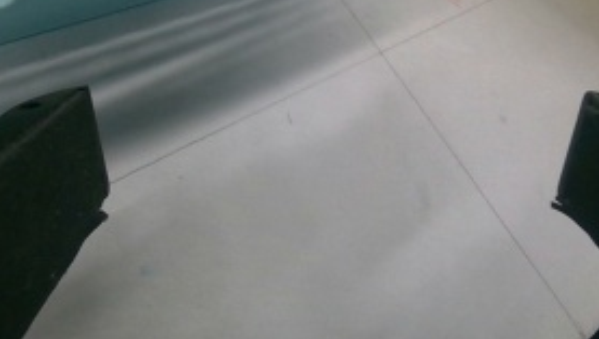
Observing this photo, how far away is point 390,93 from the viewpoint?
0.503 feet

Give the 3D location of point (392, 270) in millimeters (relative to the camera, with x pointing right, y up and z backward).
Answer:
(26, -28, -133)

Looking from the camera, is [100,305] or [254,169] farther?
[254,169]

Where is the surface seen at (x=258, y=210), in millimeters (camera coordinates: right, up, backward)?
(-11, -11, -130)

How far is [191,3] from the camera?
147 mm

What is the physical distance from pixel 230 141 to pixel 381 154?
4.6 centimetres

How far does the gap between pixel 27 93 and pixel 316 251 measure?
0.09 m

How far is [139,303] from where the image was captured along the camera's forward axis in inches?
4.53

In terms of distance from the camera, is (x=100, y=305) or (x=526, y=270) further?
(x=526, y=270)

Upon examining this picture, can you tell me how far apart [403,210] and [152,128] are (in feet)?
0.25

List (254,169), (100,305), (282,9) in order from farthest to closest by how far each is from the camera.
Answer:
(282,9), (254,169), (100,305)

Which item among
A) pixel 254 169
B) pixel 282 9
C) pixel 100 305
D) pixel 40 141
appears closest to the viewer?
pixel 40 141

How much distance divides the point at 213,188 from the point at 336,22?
0.238ft

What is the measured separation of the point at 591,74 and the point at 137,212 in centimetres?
17.2

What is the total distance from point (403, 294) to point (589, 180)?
66mm

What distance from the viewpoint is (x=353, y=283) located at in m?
0.13

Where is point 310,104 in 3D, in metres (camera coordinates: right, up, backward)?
(0.003, 0.020, -0.145)

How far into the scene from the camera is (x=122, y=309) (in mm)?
114

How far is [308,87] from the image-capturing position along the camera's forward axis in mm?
147

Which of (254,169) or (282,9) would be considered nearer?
(254,169)

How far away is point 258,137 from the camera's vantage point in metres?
0.14

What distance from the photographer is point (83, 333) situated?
0.11 m

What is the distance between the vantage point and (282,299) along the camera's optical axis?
0.12m
